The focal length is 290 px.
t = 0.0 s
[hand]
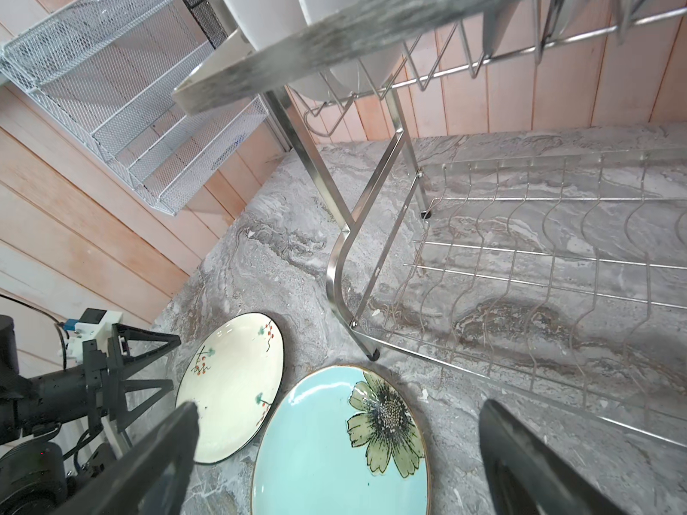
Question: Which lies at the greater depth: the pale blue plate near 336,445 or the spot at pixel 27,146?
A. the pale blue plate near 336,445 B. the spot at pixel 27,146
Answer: B.

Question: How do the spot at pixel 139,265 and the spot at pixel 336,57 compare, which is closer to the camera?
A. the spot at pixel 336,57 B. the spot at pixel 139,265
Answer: A.

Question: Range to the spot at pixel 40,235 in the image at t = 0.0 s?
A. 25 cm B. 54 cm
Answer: B.

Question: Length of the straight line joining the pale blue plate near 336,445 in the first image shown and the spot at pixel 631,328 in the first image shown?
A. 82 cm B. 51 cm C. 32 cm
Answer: C.

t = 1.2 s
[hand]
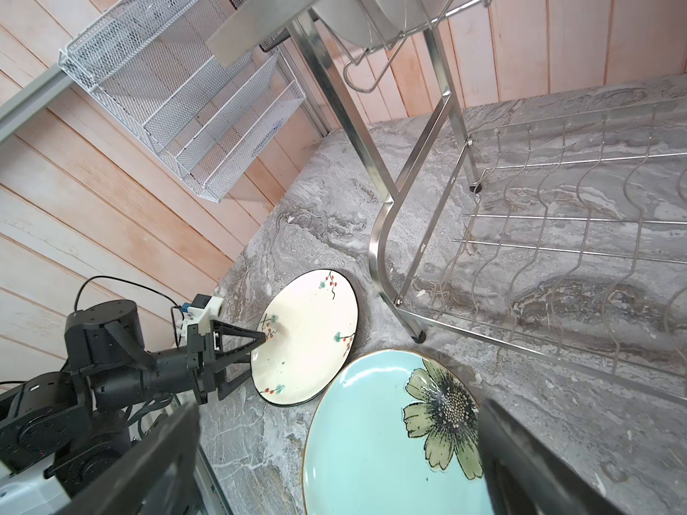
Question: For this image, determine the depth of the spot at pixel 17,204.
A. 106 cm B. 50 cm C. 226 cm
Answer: B.

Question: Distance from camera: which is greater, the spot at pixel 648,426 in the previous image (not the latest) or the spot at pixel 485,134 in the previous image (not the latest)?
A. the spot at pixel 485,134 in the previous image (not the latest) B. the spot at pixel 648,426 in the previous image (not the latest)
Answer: A.

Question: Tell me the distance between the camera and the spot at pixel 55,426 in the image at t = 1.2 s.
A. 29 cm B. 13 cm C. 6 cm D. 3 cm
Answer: A.

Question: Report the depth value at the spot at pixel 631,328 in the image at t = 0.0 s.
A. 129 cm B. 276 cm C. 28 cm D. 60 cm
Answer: C.

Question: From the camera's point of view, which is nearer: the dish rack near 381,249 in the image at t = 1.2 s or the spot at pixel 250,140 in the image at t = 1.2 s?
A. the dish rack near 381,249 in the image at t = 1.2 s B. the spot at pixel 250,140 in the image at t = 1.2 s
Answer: A.

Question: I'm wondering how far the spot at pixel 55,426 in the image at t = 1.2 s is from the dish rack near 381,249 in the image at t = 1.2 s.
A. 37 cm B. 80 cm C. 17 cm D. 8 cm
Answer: A.

